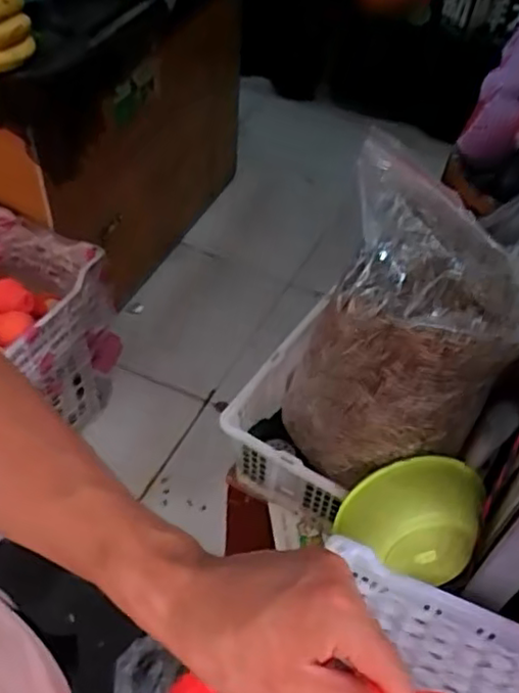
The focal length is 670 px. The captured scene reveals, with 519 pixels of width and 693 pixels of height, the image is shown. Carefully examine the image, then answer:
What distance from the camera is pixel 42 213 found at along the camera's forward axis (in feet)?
6.108

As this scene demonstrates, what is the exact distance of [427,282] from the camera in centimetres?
78.9

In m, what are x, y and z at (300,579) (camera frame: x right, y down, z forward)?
(0.019, 0.105, 0.289)

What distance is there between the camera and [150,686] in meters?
1.287

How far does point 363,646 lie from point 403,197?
657 millimetres

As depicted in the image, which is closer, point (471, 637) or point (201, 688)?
point (201, 688)

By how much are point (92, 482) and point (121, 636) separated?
1.186 metres

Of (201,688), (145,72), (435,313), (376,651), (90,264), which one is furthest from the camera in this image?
(145,72)

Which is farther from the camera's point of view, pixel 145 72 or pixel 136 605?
pixel 145 72

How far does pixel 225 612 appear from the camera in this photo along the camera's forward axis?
0.948 feet

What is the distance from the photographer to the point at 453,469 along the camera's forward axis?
32.75 inches

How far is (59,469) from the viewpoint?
0.322 metres

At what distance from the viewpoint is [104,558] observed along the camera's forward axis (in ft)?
1.003

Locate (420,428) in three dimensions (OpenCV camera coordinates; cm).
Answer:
(19.4, 10.2, 79.9)

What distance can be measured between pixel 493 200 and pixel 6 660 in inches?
35.04

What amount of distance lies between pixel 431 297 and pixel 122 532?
547mm

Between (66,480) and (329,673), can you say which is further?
(66,480)

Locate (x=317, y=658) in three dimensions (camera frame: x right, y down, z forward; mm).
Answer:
(26, 141, 284)

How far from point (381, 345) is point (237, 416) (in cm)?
28.0

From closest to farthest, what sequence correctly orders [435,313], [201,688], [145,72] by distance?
1. [201,688]
2. [435,313]
3. [145,72]

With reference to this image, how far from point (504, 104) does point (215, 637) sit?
1009 millimetres

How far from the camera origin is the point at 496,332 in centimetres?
72.5

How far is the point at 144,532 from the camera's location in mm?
317
